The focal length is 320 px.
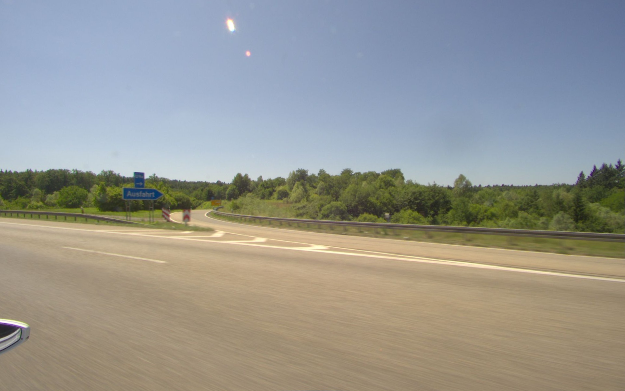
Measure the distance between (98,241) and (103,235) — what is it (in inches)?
103

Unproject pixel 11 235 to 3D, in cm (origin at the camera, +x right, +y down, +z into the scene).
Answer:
(-1397, 151, 1480)

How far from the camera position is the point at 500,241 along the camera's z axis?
1513cm

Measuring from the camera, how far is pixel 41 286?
585cm

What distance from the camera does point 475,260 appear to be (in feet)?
29.8

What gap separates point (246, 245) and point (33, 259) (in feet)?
19.6

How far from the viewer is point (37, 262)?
26.9 ft

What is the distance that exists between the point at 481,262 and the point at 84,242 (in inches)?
539

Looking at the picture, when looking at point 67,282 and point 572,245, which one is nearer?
point 67,282

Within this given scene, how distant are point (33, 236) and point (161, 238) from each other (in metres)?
6.27

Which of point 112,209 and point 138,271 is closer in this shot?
point 138,271

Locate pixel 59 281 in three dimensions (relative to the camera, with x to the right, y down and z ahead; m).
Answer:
(-4.95, 1.49, 6.23)

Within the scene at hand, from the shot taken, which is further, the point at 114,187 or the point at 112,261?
the point at 114,187

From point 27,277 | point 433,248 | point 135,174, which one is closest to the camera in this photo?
point 27,277

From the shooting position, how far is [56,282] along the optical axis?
19.9 feet

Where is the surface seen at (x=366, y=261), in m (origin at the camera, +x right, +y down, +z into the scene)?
(1.44, 1.54, 8.60)

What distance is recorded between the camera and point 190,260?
27.5 ft

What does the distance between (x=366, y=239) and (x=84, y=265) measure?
11.5 m

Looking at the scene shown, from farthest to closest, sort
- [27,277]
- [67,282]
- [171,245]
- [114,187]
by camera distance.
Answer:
[114,187]
[171,245]
[27,277]
[67,282]

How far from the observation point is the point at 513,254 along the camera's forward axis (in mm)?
11095

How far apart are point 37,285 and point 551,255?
14.6 meters

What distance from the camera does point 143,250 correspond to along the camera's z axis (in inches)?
402

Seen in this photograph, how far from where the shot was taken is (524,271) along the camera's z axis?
7.51 meters
